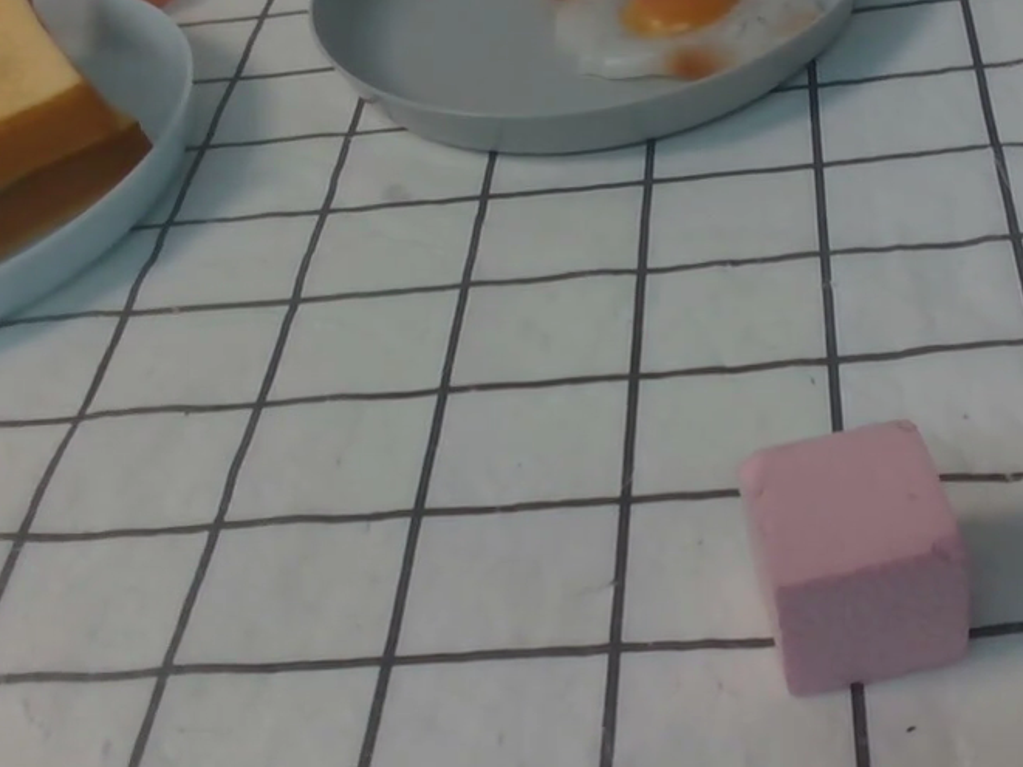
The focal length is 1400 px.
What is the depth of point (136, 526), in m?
0.331
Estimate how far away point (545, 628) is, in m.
0.291
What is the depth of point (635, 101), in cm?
39.2
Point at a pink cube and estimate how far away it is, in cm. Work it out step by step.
Position in the image: (853, 555)
Edge pixels: (832, 433), (887, 679)
Apparent span = √((887 − 832)² + (679 − 433)²) = 252 px
True span ≈ 4.8 cm
Depth = focal length × true span ÷ apparent span = 1400 × 4.8 ÷ 252 = 26.7 cm
